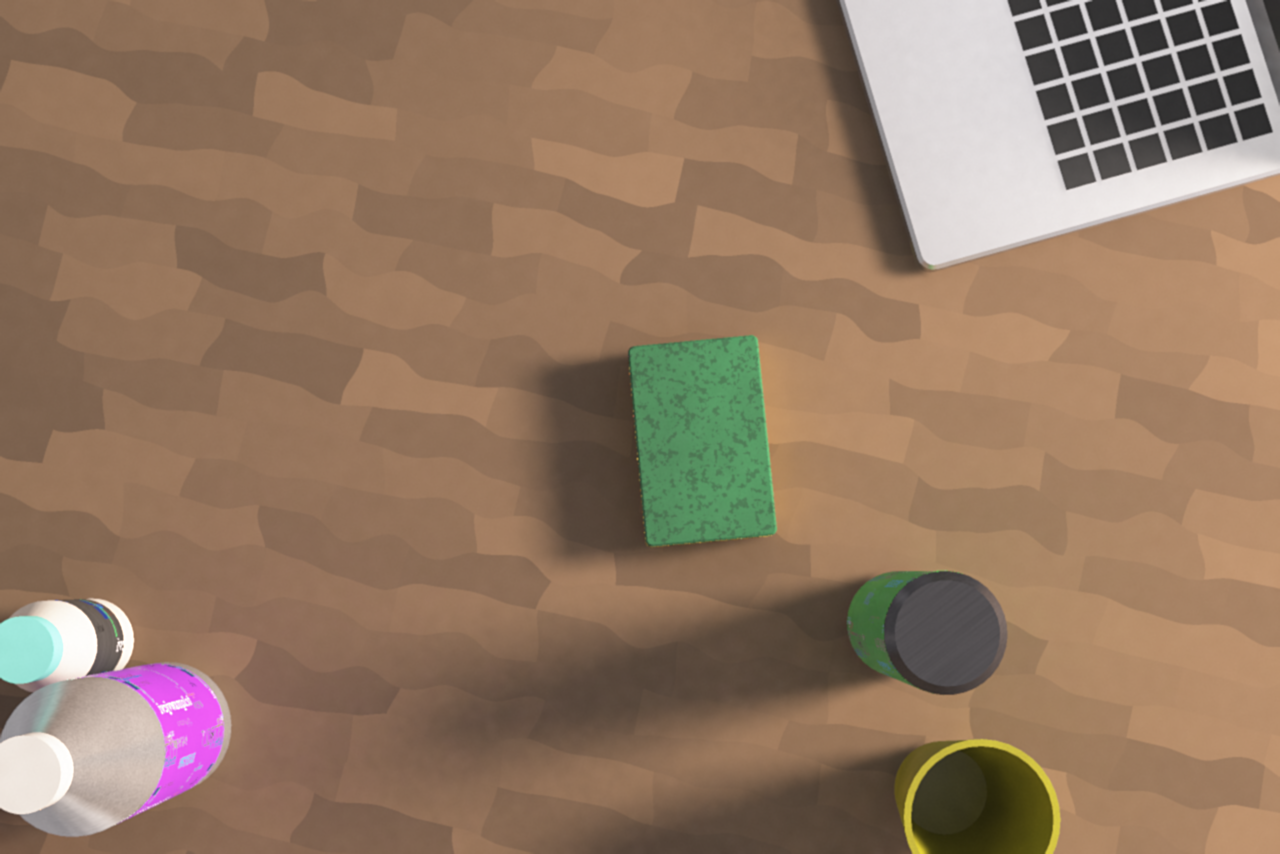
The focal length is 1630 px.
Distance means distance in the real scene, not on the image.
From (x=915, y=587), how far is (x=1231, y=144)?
317 mm

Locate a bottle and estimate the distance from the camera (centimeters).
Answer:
[63,642], 74.8 centimeters

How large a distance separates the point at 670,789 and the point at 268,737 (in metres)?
0.205

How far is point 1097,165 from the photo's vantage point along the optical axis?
838mm

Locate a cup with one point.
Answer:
(976, 800)

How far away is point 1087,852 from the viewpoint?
0.820 metres

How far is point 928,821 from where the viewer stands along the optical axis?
32.16 inches

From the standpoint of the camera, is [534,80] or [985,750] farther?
[534,80]

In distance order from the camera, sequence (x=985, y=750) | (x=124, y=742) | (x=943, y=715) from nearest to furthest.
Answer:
(x=124, y=742) < (x=985, y=750) < (x=943, y=715)

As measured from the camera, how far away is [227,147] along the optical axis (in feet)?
2.794

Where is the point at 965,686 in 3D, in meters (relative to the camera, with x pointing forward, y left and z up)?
(0.696, -0.139, -0.111)

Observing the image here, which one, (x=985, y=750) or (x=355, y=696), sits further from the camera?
(x=355, y=696)

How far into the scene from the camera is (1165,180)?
2.749ft

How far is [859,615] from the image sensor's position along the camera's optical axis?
78.2 centimetres

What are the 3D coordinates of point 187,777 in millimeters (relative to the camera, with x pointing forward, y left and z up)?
(763, 212, -164)

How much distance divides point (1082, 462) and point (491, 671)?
32.0cm

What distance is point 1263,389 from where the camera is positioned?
2.757ft

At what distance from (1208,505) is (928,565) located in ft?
0.482

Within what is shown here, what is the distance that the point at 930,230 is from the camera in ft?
2.741
